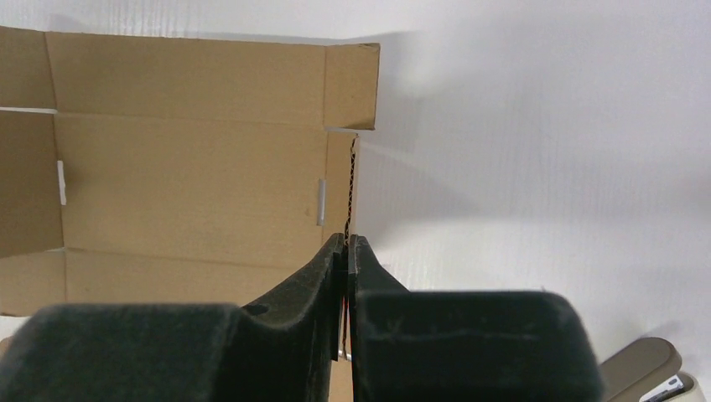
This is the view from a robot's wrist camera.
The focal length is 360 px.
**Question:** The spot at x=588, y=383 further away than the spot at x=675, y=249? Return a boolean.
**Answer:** False

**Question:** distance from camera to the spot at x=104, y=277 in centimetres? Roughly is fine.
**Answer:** 25 centimetres.

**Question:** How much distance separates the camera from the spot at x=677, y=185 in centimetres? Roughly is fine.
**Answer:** 23 centimetres.

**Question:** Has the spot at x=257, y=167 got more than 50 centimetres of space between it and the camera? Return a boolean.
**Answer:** False

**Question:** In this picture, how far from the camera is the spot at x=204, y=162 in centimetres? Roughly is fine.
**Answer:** 24 centimetres.

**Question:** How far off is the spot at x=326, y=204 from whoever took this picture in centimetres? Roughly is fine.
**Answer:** 23 centimetres.

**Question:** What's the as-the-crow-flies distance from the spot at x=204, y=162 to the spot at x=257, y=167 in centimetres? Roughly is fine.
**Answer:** 4 centimetres.

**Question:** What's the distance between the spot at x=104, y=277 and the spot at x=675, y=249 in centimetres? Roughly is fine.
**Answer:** 38 centimetres.

